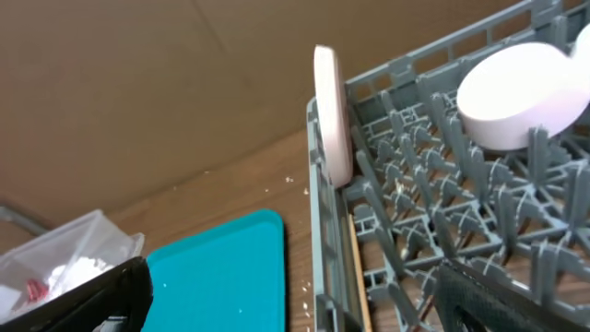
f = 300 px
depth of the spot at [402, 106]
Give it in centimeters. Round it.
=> Roughly 48 centimeters.
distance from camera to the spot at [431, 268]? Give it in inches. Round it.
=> Roughly 12 inches.
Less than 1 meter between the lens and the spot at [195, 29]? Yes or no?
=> Yes.
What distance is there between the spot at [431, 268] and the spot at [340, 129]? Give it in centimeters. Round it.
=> Roughly 17 centimeters.
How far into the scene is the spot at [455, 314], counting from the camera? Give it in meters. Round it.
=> Roughly 0.08 meters.
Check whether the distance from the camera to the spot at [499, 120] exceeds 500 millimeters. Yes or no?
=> No.
